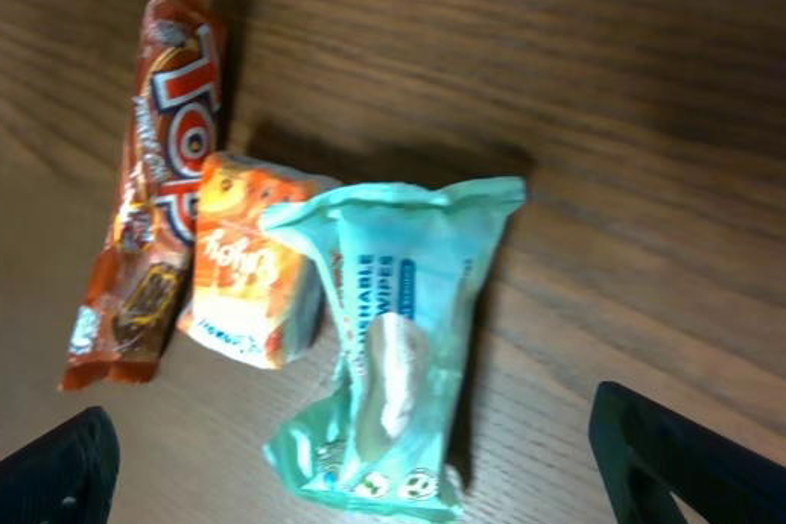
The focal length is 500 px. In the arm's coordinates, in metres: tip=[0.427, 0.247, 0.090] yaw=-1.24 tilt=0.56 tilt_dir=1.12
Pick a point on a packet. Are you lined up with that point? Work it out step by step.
Packet: at (250, 313)
Going straight down, the gripper lands at: (415, 369)
Offset right in the picture ≈ -0.064 m
Offset up in the picture ≈ 0.010 m
Picture right, in the arm's axes = (cos(yaw), sin(yaw)) = (cos(-1.24), sin(-1.24)) = (0.325, -0.946)
Picture up, in the arm's axes = (-sin(yaw), cos(yaw)) = (0.946, 0.325)
Move = offset right × picture right + offset up × picture up = -0.064 × (0.325, -0.946) + 0.010 × (0.946, 0.325) = (-0.011, 0.064) m
Goal = tip + move = (0.427, 0.247) + (-0.011, 0.064) = (0.416, 0.311) m
Length of the move = √((-0.011)² + 0.064²) = 0.065 m
Lined up (within 0.02 m)? 0.065 ≥ 0.02, so no
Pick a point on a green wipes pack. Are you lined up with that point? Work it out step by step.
Green wipes pack: at (399, 239)
Going straight down, the gripper lands at: (415, 369)
Offset right in the picture ≈ -0.006 m
Offset up in the picture ≈ 0.038 m
Picture right, in the arm's axes = (cos(yaw), sin(yaw)) = (cos(-1.24), sin(-1.24)) = (0.325, -0.946)
Picture up, in the arm's axes = (-sin(yaw), cos(yaw)) = (0.946, 0.325)
Move = offset right × picture right + offset up × picture up = -0.006 × (0.325, -0.946) + 0.038 × (0.946, 0.325) = (0.034, 0.018) m
Goal = tip + move = (0.427, 0.247) + (0.034, 0.018) = (0.461, 0.265) m
Length of the move = √(0.034² + 0.018²) = 0.038 m
Lined up (within 0.02 m)? 0.038 ≥ 0.02, so no
